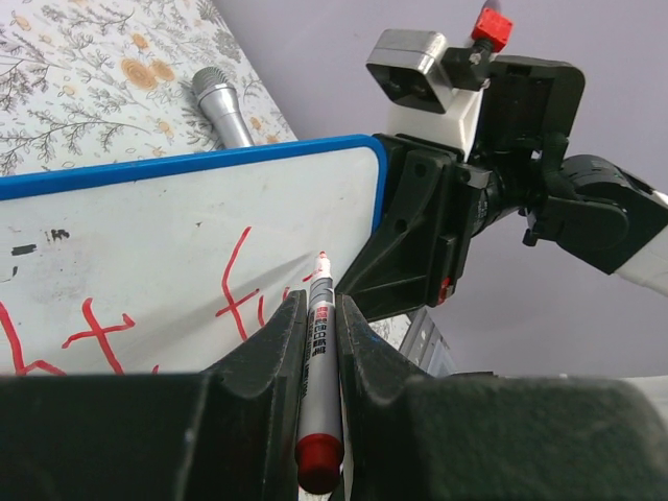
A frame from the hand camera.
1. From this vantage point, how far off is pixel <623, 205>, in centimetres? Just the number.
26.4
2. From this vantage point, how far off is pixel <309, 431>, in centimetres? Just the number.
8.4
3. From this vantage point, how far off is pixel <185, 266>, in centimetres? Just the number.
18.4
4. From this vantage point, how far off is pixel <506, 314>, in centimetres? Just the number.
68.0
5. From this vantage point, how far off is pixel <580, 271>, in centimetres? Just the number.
61.0
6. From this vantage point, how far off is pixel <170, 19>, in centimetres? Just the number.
52.9
